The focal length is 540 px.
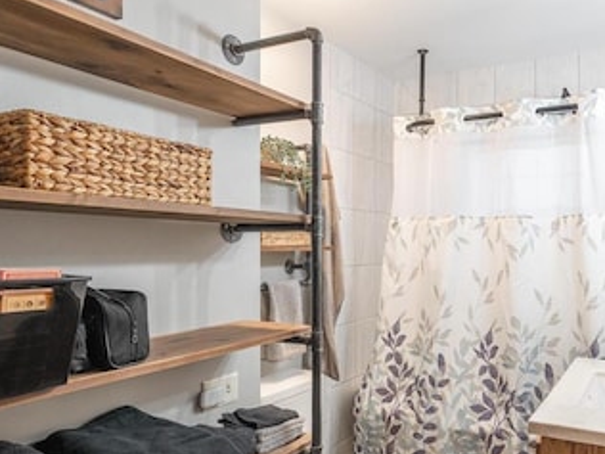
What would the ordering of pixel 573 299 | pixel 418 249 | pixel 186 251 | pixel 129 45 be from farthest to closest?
pixel 418 249, pixel 573 299, pixel 186 251, pixel 129 45

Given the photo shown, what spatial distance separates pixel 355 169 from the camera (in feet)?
9.29

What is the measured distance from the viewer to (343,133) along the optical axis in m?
2.75

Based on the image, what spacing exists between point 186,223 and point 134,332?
422mm

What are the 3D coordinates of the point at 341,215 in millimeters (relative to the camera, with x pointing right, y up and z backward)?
(209, 53, -2710)

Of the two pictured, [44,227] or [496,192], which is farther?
[496,192]

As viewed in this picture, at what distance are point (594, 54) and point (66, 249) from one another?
97.4 inches

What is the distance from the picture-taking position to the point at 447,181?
8.33 ft

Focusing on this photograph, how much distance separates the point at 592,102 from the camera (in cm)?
217

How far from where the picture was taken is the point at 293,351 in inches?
87.9

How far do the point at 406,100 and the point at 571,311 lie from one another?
5.30ft

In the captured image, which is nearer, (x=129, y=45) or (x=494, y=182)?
(x=129, y=45)

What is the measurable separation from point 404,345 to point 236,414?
117 centimetres

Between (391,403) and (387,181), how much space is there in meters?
1.27

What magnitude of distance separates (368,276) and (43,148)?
2.05m

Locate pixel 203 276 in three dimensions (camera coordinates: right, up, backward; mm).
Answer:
(-261, -144, -1592)

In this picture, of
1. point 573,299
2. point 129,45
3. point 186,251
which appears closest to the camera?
point 129,45

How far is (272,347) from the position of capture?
2.19 m

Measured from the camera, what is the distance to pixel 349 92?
9.22 ft

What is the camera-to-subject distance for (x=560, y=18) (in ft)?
7.37

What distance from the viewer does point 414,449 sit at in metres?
2.39

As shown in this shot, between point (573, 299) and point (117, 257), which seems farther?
point (573, 299)

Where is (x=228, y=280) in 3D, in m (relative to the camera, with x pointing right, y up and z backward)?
(-0.20, -0.16, -1.66)
